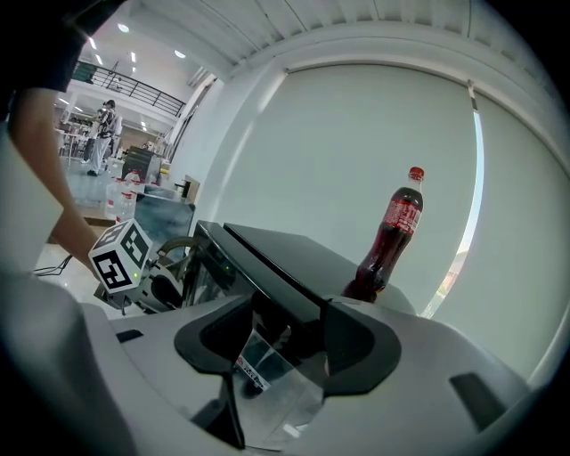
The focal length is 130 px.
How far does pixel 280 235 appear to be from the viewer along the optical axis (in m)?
0.24

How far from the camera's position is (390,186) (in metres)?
0.52

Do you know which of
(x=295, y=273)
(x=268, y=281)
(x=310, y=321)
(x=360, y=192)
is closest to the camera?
(x=310, y=321)

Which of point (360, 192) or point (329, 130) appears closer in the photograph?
point (360, 192)

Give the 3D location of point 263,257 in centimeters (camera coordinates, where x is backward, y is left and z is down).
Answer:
(-14.5, 2.6, 3.0)

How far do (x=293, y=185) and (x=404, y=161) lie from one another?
0.62 m

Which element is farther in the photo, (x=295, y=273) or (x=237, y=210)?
(x=237, y=210)

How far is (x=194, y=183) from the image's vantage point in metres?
1.10

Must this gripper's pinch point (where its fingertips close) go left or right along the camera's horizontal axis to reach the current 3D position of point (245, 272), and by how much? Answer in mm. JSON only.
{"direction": "left", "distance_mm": 28}

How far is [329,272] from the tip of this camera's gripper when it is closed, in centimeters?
8.8

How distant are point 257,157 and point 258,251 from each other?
3.478 feet

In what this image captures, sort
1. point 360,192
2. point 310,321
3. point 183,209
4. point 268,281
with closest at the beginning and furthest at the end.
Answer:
1. point 310,321
2. point 268,281
3. point 360,192
4. point 183,209

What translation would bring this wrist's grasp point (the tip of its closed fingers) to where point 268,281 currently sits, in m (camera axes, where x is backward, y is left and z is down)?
(-0.003, 0.008, -0.009)

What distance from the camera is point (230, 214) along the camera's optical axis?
109.4cm

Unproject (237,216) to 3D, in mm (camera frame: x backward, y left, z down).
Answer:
(-1042, 394, -109)

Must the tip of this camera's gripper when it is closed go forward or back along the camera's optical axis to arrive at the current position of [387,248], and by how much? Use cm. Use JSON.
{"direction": "forward", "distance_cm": 7.6}

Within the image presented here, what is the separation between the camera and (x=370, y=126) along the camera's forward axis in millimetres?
569

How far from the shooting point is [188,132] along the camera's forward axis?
182.4 cm

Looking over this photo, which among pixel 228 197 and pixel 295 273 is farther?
pixel 228 197

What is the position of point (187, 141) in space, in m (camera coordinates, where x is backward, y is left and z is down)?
(-1.699, 1.648, -1.490)

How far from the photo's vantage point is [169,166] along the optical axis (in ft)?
6.83

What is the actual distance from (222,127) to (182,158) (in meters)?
1.22

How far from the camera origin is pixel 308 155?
757 millimetres

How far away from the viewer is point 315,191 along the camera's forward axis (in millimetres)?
720

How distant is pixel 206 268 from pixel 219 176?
4.032 feet

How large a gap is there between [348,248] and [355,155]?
0.49 meters

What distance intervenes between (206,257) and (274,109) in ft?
4.52
